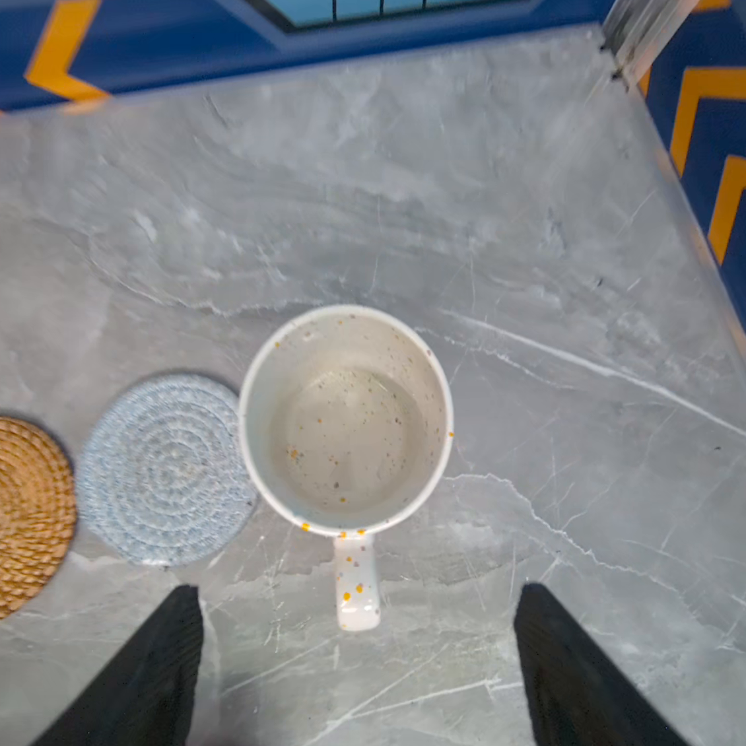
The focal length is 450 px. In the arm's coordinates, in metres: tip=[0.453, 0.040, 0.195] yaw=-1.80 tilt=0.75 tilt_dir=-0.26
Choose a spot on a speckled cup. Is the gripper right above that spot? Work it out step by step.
Speckled cup: at (344, 419)
Going straight down, the gripper lands at: (353, 551)
Offset right in the picture ≈ -0.005 m
Offset up in the picture ≈ 0.060 m
Picture right, in the arm's axes = (cos(yaw), sin(yaw)) = (cos(-1.80), sin(-1.80)) = (-0.227, -0.974)
Picture up, in the arm's axes = (-sin(yaw), cos(yaw)) = (0.974, -0.227)
Move = offset right × picture right + offset up × picture up = -0.005 × (-0.227, -0.974) + 0.060 × (0.974, -0.227) = (0.060, -0.009) m
New position = tip + move = (0.453, 0.040) + (0.060, -0.009) = (0.513, 0.031) m
Distance to move = √(0.060² + (-0.009)²) = 0.061 m
Lined up (within 0.02 m)? 0.061 ≥ 0.02, so no
